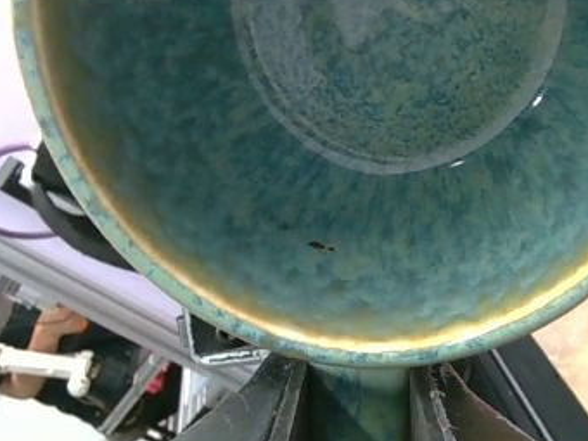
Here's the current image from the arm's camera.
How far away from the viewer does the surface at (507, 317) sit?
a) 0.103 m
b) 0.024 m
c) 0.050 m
a
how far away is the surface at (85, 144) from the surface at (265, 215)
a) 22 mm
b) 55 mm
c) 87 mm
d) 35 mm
d
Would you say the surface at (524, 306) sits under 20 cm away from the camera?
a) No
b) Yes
b
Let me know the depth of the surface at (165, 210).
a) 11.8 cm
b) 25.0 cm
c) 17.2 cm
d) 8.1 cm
a
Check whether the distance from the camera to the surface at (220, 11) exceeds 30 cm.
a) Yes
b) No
b
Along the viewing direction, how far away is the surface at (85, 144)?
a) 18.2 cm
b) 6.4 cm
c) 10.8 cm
c
